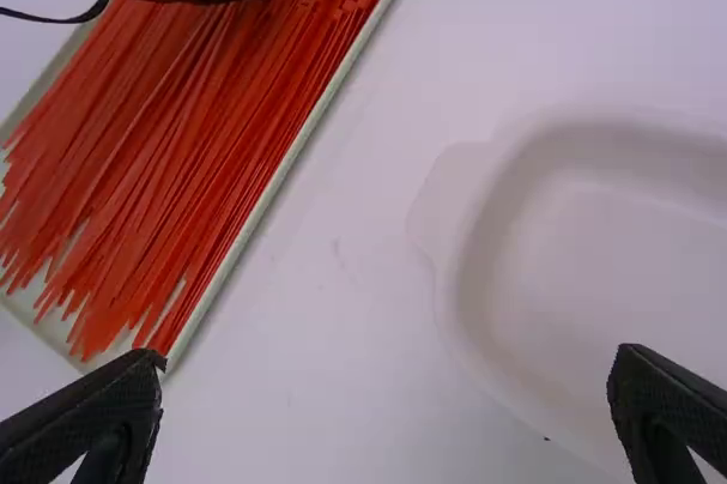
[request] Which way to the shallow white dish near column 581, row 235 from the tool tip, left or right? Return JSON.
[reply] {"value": "right"}
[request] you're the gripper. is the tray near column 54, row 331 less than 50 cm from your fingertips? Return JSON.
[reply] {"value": true}
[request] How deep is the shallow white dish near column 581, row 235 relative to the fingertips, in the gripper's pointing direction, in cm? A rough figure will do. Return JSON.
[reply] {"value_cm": 13}
